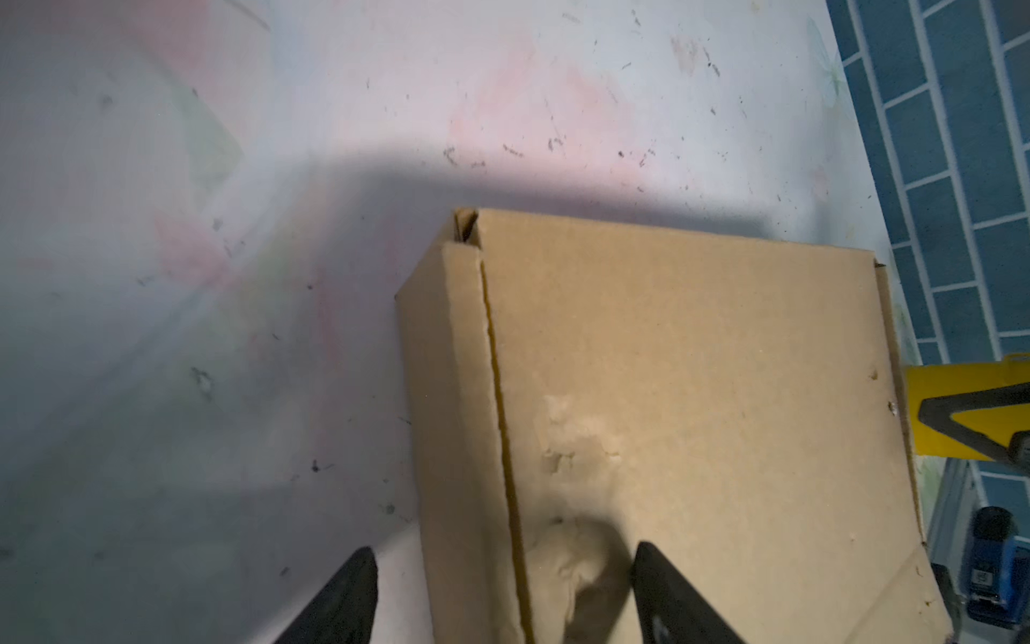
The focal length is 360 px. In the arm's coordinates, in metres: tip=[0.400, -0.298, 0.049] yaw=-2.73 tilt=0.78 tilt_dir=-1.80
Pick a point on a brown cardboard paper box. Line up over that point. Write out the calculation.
Brown cardboard paper box: at (652, 383)
Where the gripper would land: (497, 561)
Error right in the image ~ 0.045 m
Error up in the image ~ 0.044 m
Image right, in the arm's axes = (cos(yaw), sin(yaw)) = (cos(-2.73), sin(-2.73)) = (-0.916, -0.400)
Image up, in the arm's axes = (-sin(yaw), cos(yaw)) = (0.400, -0.916)
Move = error right * image right + error up * image up = 0.045 * (-0.916, -0.400) + 0.044 * (0.400, -0.916) = (-0.024, -0.058) m
Target = tip + move = (0.400, -0.298) + (-0.024, -0.058) = (0.376, -0.356) m
Distance to move = sqrt((-0.024)**2 + (-0.058)**2) = 0.063 m
Already lined up (within 0.02 m)? 0.063 >= 0.02, so no
